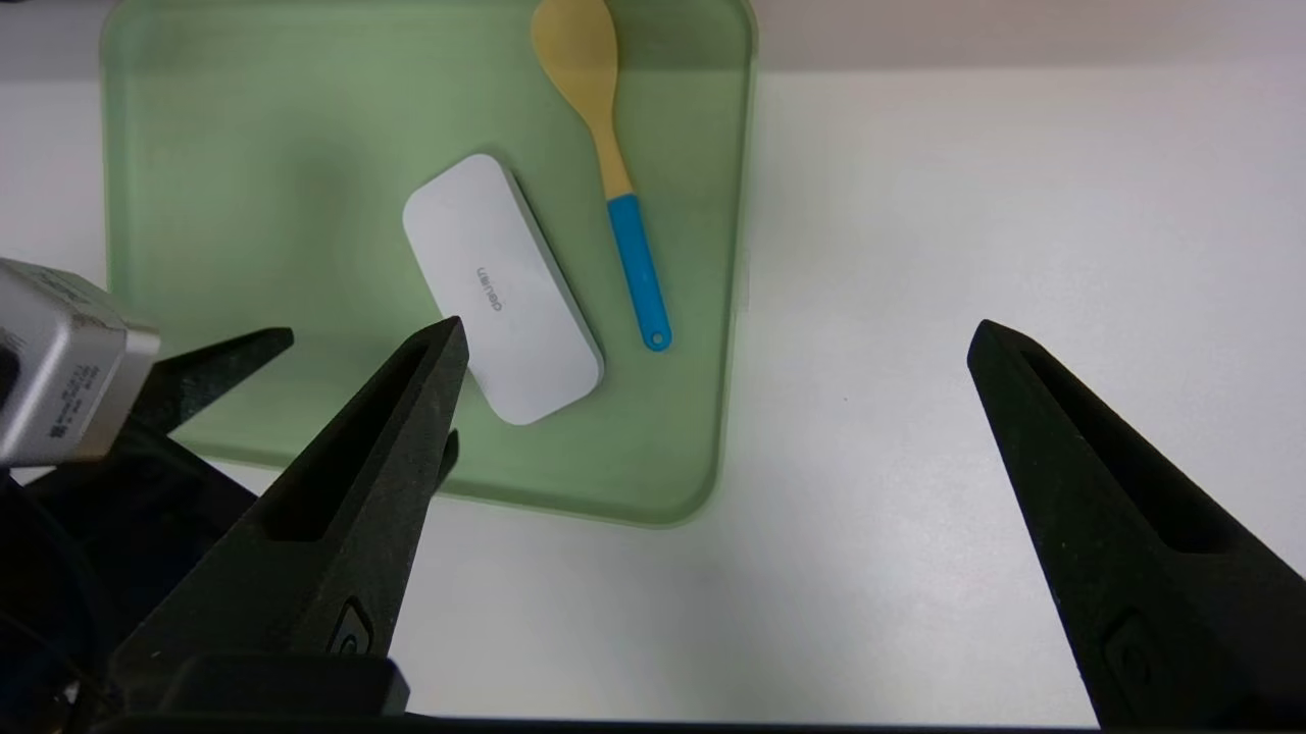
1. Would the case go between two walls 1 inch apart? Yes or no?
No.
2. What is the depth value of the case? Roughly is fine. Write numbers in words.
Thirteen inches.
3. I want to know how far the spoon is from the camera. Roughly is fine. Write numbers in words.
Thirteen inches.
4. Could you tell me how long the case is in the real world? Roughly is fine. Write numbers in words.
Five inches.
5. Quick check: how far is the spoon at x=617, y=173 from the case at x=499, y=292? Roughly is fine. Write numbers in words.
Three inches.
